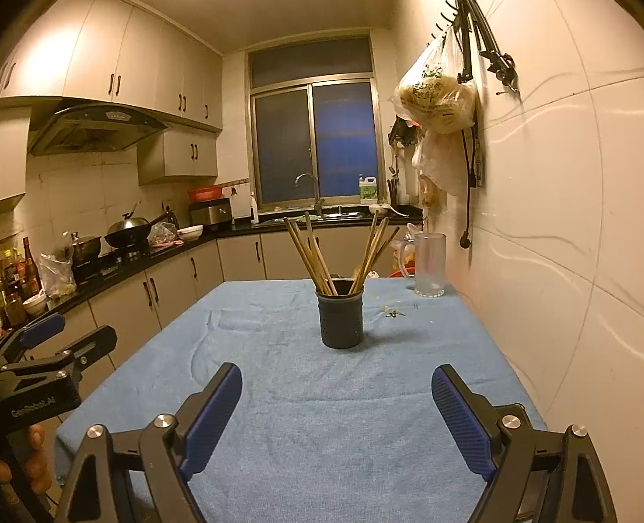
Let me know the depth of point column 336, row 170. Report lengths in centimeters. 221.0 centimeters
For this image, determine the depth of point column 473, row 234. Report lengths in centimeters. 77.5 centimeters
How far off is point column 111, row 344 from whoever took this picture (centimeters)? 13.8 centimeters
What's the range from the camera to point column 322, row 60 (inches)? 77.0 inches
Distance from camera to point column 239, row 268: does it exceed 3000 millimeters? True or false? False
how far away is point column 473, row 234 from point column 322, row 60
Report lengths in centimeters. 217.9 centimeters
